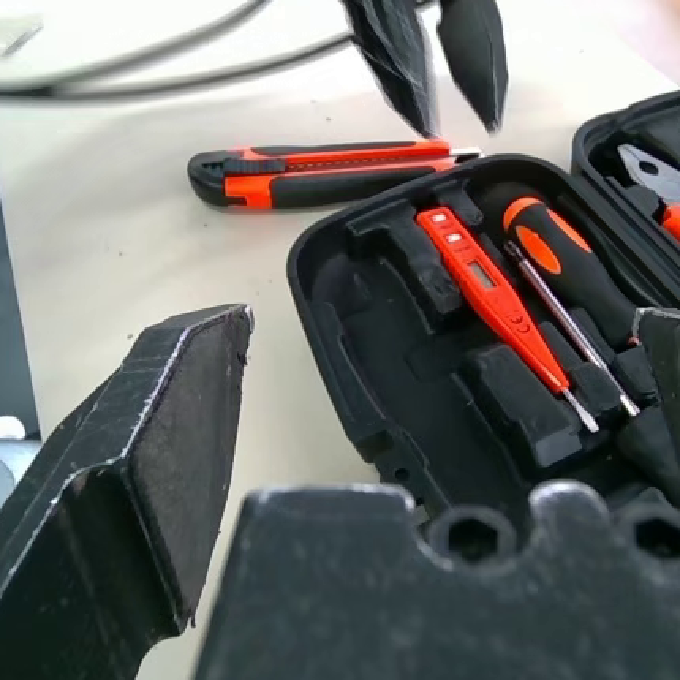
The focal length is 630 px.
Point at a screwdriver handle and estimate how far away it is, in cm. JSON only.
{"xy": [560, 253], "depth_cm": 26.7}
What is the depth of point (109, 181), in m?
0.336
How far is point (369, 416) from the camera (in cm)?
21.9
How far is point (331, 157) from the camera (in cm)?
32.7
